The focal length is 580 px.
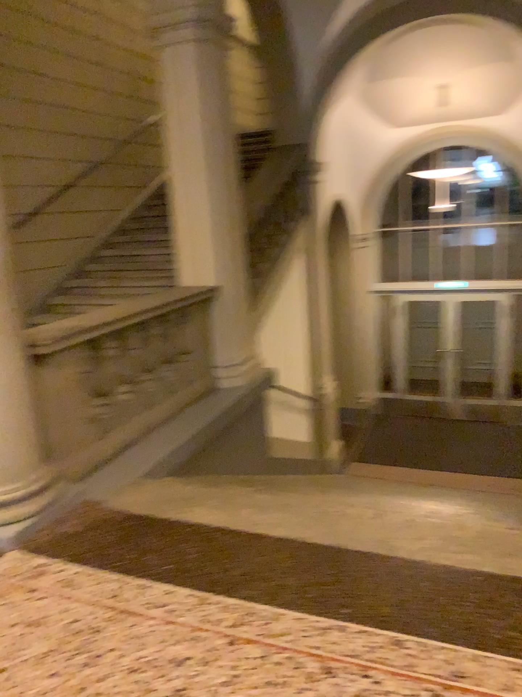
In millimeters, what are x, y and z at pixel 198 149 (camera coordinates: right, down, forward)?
(-494, -1536, 4641)

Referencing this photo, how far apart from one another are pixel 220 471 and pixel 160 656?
87.8 inches

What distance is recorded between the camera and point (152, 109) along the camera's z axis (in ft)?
15.2

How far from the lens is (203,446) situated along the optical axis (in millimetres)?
4555

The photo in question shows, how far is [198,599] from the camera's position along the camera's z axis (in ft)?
7.36

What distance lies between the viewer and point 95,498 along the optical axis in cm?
313

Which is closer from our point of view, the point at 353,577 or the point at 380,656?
the point at 380,656

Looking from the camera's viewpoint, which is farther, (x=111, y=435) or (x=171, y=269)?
(x=171, y=269)

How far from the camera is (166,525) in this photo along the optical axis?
279 centimetres

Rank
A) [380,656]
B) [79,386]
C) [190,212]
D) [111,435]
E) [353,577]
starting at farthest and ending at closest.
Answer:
[190,212], [111,435], [79,386], [353,577], [380,656]

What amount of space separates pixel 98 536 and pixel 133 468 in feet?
2.63

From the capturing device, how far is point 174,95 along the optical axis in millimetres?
4527

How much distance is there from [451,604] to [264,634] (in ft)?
2.31

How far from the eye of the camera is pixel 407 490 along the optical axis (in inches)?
122

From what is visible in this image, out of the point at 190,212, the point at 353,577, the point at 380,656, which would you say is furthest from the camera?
the point at 190,212

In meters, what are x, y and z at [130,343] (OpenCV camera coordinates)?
(-0.92, 0.02, 4.11)

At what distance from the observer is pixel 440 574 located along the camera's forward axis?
2303 mm

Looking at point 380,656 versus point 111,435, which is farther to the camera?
point 111,435

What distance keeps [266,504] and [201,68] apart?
11.3 ft

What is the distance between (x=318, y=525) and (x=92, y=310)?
6.53 ft

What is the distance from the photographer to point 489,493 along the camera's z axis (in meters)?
2.99

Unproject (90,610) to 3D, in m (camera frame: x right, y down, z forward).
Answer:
(-0.66, 1.04, 2.23)

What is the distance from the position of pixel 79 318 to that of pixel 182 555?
5.40 feet
